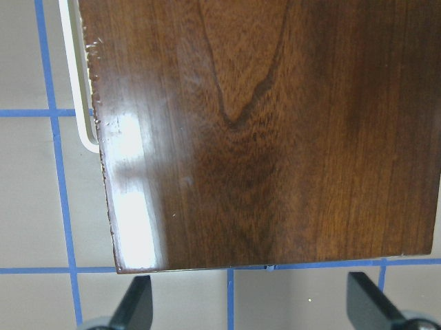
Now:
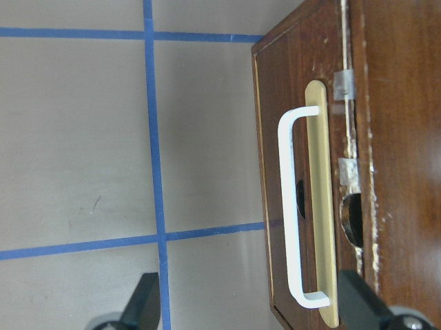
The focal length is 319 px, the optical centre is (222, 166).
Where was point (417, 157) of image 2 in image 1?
out of view
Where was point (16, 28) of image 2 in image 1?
out of view
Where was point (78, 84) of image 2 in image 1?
out of view
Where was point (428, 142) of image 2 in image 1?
out of view
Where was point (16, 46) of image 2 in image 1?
out of view
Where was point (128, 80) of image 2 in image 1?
out of view
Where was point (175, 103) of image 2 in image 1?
out of view
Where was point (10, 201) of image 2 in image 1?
out of view
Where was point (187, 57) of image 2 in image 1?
out of view
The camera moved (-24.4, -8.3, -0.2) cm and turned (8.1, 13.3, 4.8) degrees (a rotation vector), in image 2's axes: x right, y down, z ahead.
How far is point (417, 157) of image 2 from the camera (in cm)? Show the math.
In image 1: out of view, so can't triangulate
Depth ≈ 20.4 cm
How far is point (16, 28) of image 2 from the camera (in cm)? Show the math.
In image 1: out of view, so can't triangulate
Depth ≈ 32.4 cm
